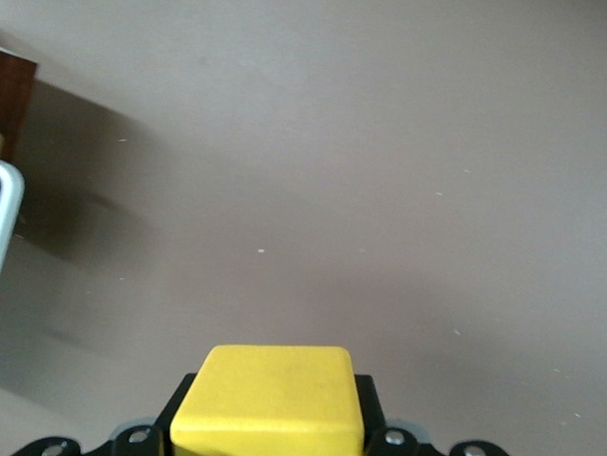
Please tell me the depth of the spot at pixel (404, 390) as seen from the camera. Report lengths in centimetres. 46.8
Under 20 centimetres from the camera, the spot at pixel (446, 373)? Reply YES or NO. NO
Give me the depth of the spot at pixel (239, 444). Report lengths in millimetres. 106
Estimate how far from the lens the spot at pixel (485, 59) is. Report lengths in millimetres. 423
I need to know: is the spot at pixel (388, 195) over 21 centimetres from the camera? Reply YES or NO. YES
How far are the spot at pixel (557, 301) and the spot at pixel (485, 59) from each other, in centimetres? 25.1
